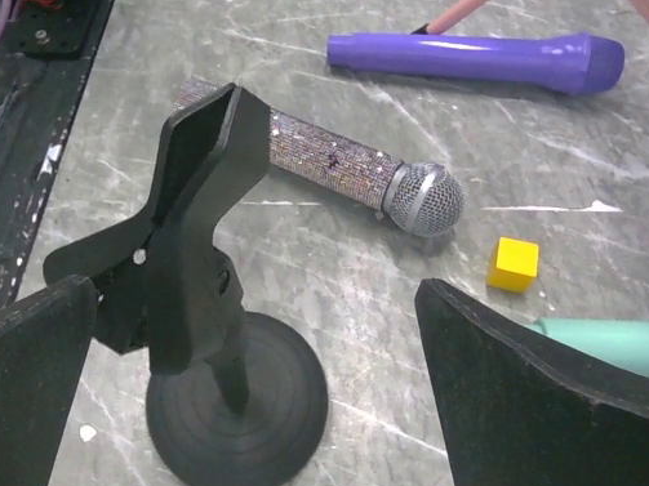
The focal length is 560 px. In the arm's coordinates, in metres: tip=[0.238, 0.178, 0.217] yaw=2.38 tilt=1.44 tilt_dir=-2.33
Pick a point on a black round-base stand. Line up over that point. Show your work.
Black round-base stand: at (200, 226)
Going straight down, the gripper lands at: (280, 448)
Offset right in the picture: about -0.014 m
Offset up in the picture: about 0.021 m
Picture right, in the arm's axes = (cos(yaw), sin(yaw)) = (cos(2.38), sin(2.38)) = (-0.724, 0.690)
Picture up, in the arm's axes = (-sin(yaw), cos(yaw)) = (-0.690, -0.724)
Move = offset right * picture right + offset up * picture up = -0.014 * (-0.724, 0.690) + 0.021 * (-0.690, -0.724) = (-0.004, -0.025) m
Target = tip + move = (0.238, 0.178) + (-0.004, -0.025) = (0.234, 0.153) m
Distance to move = sqrt((-0.004)^2 + (-0.025)^2) = 0.025 m
Lined up before the move (within 0.02 m)? 0.025 >= 0.02, so no
